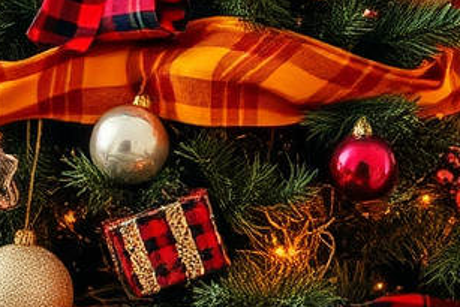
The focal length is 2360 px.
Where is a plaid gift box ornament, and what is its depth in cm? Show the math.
Position in the image: (165, 244)
Opposite edges: (113, 264), (216, 228)
Size in pixels = √((216 - 113)² + (264 - 228)²) = 109 px
Actual size ≈ 8.6 cm
Distance from the camera = focal length · actual size / size in pixels = 2360 · 8.6 / 109 = 186.2 cm
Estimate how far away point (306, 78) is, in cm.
188.3
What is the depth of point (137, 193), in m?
1.913
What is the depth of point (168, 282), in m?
1.859
